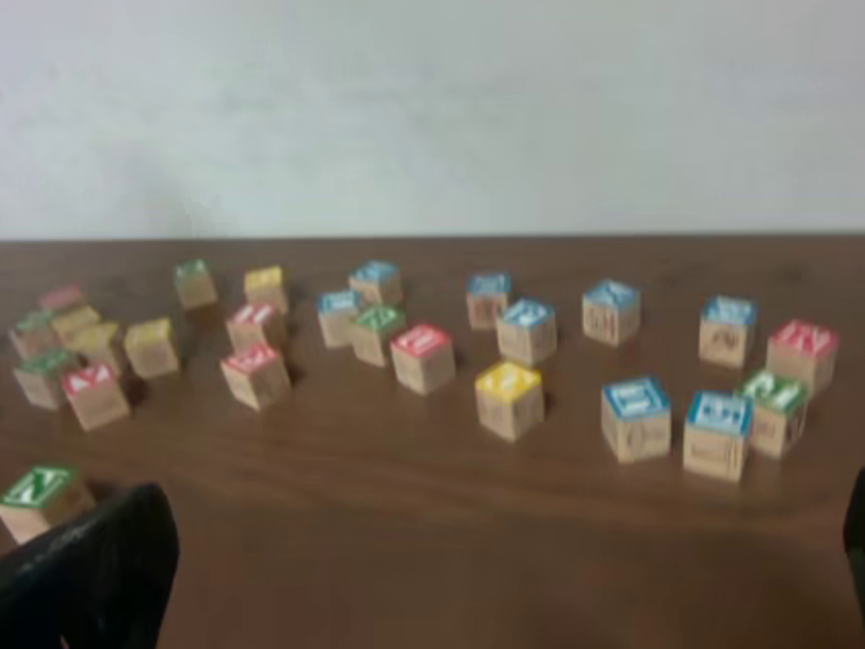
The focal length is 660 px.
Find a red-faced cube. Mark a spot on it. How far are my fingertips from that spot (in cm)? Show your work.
Where the fingertips would meet: pixel (495, 540), depth ~ 9.5 cm
Red-faced cube: pixel (419, 350), depth ~ 42.6 cm
Ahead = object depth - fingertip depth = 42.6 - 9.5 = 33.1 cm
Right of the fingertips ~ -5.0 cm
Down from the fingertips ~ -0.1 cm
Straight-line distance = sqrt(ahead**2 + right**2 + down**2) = sqrt(33.1**2 + (-5.0)**2 + (-0.1)**2) = 33.5 cm
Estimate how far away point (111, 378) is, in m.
0.437
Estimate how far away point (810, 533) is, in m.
0.306
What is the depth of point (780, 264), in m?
0.536
